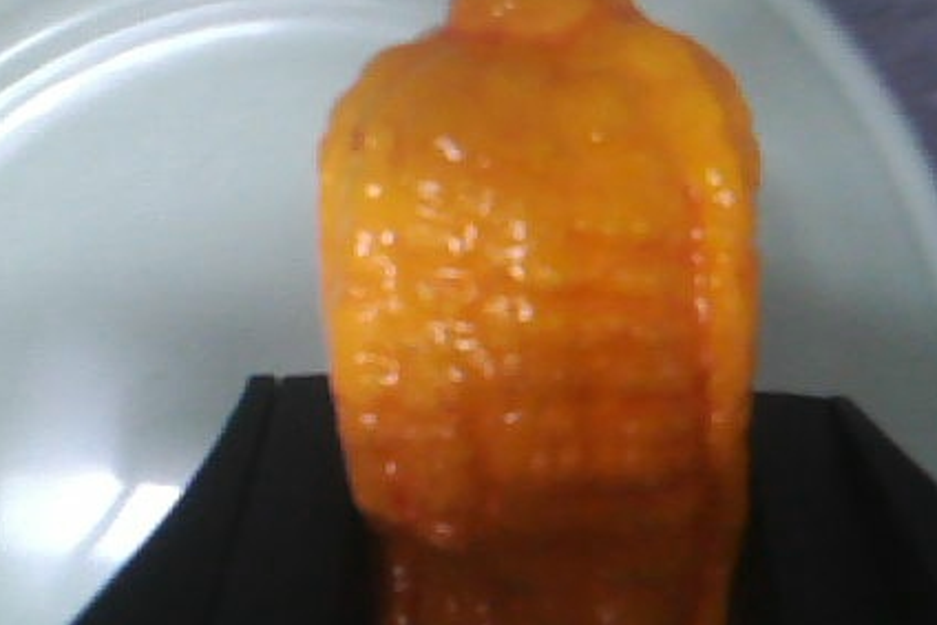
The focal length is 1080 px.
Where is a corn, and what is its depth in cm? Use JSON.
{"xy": [540, 168], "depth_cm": 9.0}
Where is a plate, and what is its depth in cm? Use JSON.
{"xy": [118, 3], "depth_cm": 14.9}
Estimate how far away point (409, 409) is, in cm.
9.2
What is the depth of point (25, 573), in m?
0.156
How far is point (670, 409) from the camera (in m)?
0.093
